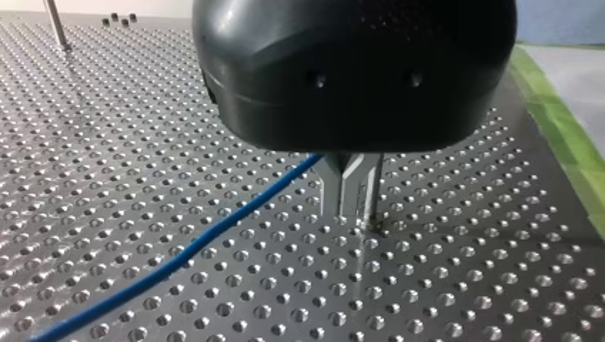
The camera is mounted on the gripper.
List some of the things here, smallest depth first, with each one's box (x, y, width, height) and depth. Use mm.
- blue cable: [30, 154, 291, 188], 223 mm
- metal post: [362, 154, 22, 77], 287 mm
- green tape: [509, 47, 96, 191], 358 mm
- metal post: [44, 0, 24, 50], 538 mm

